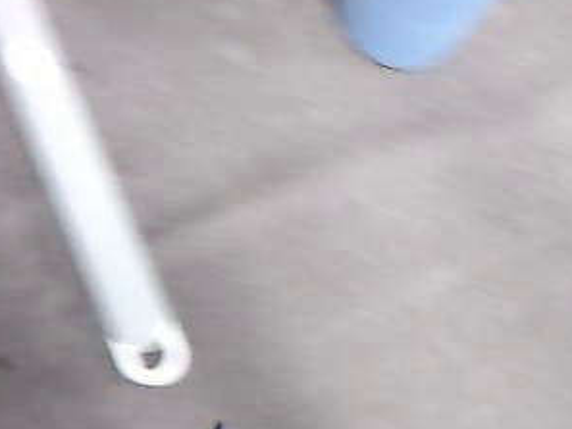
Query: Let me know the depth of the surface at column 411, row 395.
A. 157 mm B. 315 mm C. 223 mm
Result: B
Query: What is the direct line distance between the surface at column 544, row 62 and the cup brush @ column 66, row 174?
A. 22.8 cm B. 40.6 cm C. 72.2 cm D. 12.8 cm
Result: A
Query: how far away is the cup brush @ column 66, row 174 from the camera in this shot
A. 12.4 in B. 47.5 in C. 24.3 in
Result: A
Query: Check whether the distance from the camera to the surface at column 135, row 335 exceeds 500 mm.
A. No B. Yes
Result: A
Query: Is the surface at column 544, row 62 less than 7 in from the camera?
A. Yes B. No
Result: B
